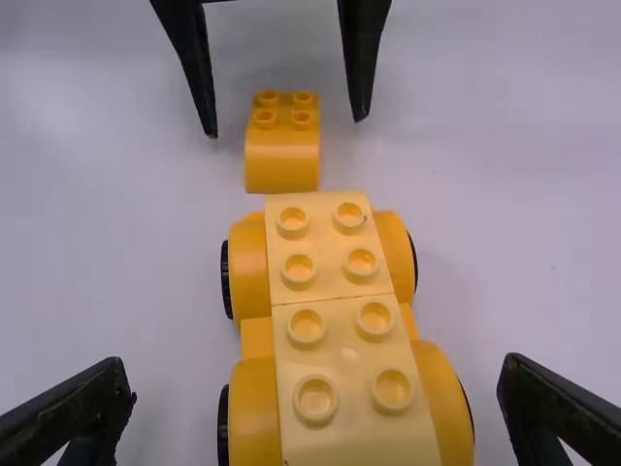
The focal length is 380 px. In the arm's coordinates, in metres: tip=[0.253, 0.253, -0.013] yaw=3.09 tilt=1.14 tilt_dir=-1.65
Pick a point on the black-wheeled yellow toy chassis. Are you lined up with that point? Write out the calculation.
Black-wheeled yellow toy chassis: pixel (250, 418)
Going straight down, the gripper lands at: (314, 377)
Offset right in the image ≈ -0.014 m
Offset up in the image ≈ -0.012 m
Image right, in the arm's axes = (cos(yaw), sin(yaw)) = (cos(3.09), sin(3.09)) = (-0.999, 0.052)
Image up, in the arm's axes = (-sin(yaw), cos(yaw)) = (-0.052, -0.999)
Move = offset right * image right + offset up * image up = -0.014 * (-0.999, 0.052) + (-0.012) * (-0.052, -0.999) = (0.015, 0.011) m
Goal = tip + move = (0.253, 0.253) + (0.015, 0.011) = (0.268, 0.264) m
Length of the move = sqrt(0.015^2 + 0.011^2) = 0.019 m
Lined up (within 0.02 m)? 0.019 < 0.02, so yes
